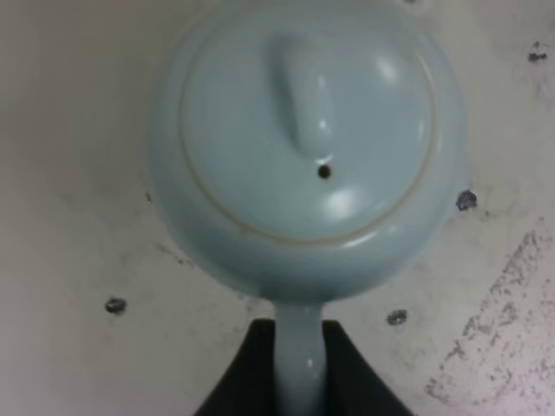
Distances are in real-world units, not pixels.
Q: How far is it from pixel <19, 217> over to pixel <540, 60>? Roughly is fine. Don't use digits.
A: Twenty-nine centimetres.
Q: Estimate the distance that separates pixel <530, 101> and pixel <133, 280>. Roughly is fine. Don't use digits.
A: Twenty-three centimetres.
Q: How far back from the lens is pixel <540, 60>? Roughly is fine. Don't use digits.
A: Twenty-seven centimetres.
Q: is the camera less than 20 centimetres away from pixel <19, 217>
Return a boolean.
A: False
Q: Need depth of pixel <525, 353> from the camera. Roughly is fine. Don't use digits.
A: Twenty-eight centimetres.
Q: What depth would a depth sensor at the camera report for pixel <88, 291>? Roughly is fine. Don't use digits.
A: Twenty-nine centimetres.
